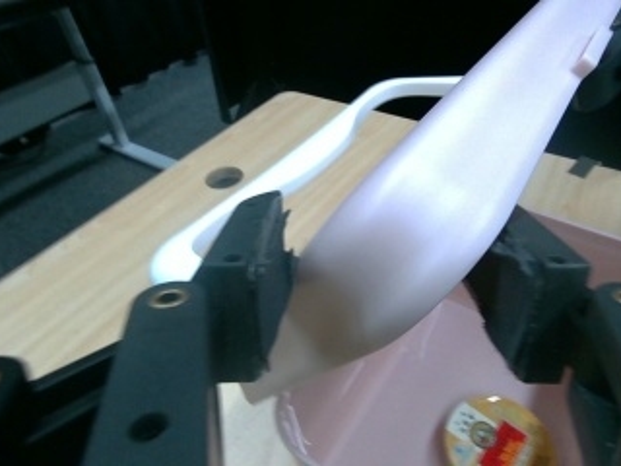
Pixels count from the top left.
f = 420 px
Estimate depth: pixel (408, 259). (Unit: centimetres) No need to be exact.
8 cm.

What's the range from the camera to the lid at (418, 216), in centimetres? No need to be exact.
9 cm.

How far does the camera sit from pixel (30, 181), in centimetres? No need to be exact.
180 cm.

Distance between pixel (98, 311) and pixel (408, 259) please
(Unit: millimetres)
410 mm.

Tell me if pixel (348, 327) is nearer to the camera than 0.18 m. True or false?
True.

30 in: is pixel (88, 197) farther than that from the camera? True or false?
True.

